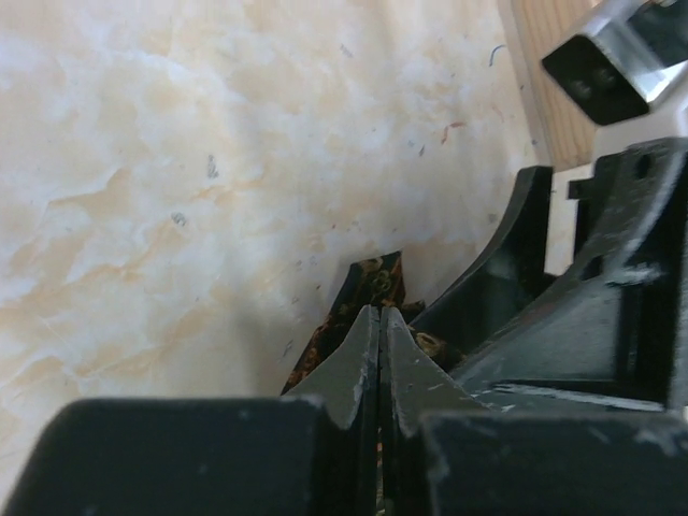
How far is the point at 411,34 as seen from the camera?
9.72 inches

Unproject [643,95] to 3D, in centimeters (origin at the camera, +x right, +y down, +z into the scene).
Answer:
(10.9, -6.0, 16.1)

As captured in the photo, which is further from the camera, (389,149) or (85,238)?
(389,149)

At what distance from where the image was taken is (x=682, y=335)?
0.12 meters

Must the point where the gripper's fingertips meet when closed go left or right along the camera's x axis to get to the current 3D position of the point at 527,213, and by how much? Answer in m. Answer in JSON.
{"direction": "right", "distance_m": 0.072}

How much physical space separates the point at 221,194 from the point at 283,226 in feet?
0.09

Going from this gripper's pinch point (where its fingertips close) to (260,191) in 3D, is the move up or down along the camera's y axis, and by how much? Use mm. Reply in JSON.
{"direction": "up", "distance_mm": 48}

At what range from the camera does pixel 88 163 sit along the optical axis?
0.17 m

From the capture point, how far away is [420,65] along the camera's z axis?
24.8 centimetres

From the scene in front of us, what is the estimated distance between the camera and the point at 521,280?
206 mm

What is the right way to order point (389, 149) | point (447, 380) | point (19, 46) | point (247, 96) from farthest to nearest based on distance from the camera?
point (389, 149), point (247, 96), point (19, 46), point (447, 380)

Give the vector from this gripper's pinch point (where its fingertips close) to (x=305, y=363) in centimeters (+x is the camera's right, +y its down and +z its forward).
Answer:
(-2.8, 2.6, 5.2)

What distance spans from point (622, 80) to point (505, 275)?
0.295ft

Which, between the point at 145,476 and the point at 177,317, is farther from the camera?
the point at 177,317

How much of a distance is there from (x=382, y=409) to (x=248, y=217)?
137mm

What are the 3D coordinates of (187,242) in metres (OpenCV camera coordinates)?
(-0.061, -0.006, 0.187)

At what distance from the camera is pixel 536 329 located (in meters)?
0.14

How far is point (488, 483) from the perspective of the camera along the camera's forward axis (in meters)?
0.03

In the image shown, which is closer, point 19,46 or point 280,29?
point 19,46

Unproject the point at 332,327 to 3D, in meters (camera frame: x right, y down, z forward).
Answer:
(-0.005, 0.030, 0.206)

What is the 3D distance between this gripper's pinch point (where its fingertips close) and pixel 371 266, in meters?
0.07

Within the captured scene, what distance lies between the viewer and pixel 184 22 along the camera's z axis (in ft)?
0.64

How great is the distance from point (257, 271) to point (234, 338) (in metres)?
0.03

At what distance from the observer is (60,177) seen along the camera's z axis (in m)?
0.17

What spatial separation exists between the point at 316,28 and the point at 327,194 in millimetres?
80

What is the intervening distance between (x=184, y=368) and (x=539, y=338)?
0.424 ft

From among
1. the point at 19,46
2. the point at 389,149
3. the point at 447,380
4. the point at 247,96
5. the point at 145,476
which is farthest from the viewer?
the point at 389,149
